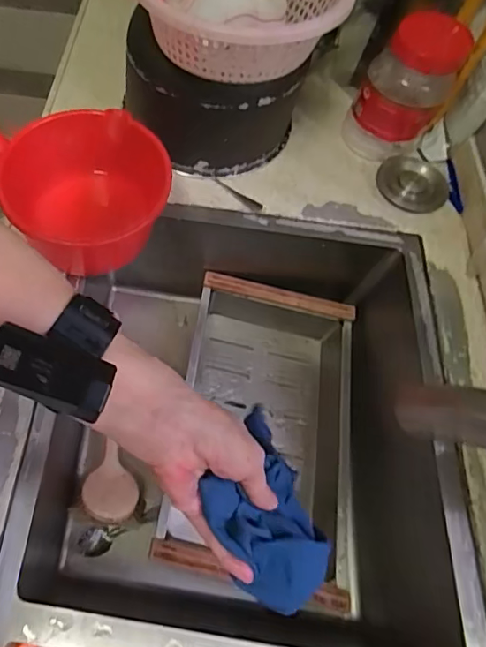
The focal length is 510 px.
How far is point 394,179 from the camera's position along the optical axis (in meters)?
0.662

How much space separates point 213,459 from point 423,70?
1.563 feet

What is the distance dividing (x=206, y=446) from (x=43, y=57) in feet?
4.143

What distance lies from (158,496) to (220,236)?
0.327 meters

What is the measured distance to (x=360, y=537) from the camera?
706 millimetres

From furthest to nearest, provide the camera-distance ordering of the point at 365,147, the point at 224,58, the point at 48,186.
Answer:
1. the point at 365,147
2. the point at 48,186
3. the point at 224,58

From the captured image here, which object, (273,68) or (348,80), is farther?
(348,80)

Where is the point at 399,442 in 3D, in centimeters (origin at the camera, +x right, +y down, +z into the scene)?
(17.8, 13.1, 71.9)

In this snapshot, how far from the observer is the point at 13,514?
0.448 meters

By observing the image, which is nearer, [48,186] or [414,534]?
[48,186]

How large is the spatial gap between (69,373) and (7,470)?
25.3cm

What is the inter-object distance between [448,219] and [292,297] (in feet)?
0.674

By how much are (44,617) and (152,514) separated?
228mm

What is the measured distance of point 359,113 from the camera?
62.7 centimetres

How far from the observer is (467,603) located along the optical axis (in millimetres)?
507

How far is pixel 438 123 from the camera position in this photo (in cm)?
68.4

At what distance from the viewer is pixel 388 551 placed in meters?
0.689

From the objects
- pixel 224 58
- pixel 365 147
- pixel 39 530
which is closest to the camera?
pixel 224 58

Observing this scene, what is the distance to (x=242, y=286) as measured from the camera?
700 millimetres

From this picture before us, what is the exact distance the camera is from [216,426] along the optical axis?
0.338 metres

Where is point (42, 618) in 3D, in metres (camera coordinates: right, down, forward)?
(-0.166, 0.228, 0.431)

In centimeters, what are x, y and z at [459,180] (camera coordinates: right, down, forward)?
(25.6, -18.9, 67.5)

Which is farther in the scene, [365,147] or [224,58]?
[365,147]
